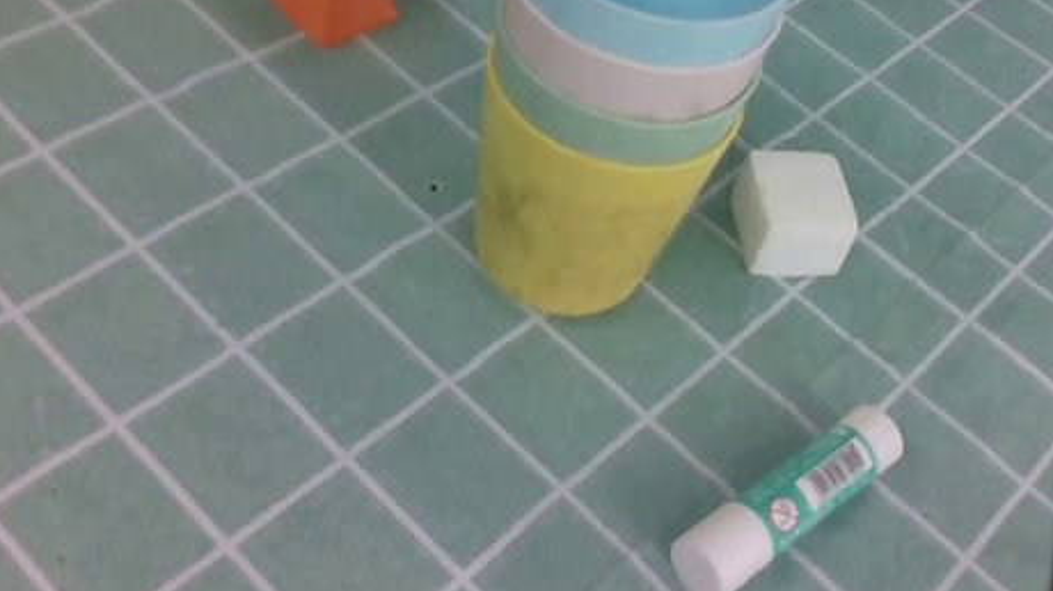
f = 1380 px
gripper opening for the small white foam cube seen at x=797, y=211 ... 4.5 cm.
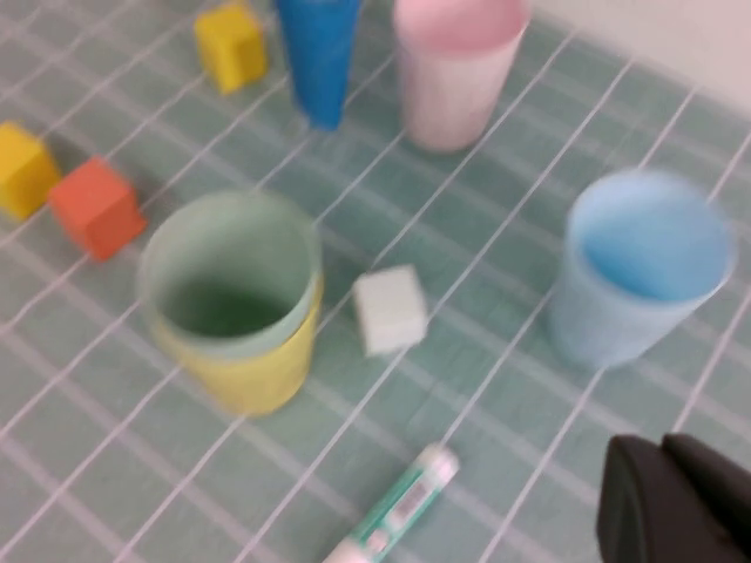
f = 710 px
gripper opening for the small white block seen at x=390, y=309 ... 4.3 cm.
